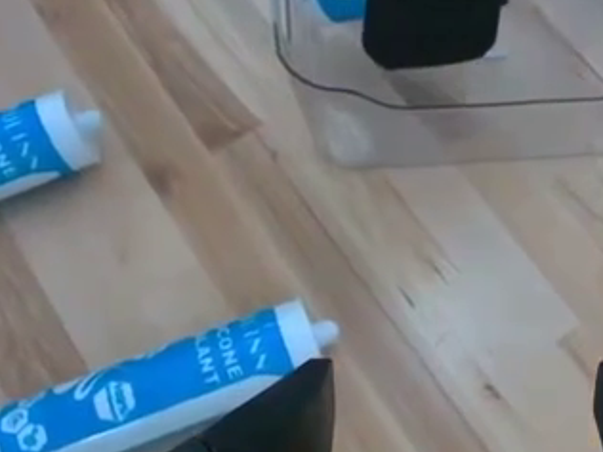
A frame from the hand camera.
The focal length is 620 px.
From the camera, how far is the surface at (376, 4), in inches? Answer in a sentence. The distance from the camera to the surface at (376, 4) is 11.5 in.
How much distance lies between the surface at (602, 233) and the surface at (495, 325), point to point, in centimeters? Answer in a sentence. The real-world distance between the surface at (602, 233) and the surface at (495, 325) is approximately 9.9 cm.
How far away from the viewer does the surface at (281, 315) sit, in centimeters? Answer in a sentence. In this image, the depth of the surface at (281, 315) is roughly 34.7 cm.
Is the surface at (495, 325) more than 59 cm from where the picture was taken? no
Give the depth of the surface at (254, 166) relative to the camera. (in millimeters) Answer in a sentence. In camera coordinates, the surface at (254, 166) has a depth of 430 mm.
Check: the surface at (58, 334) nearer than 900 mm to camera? yes
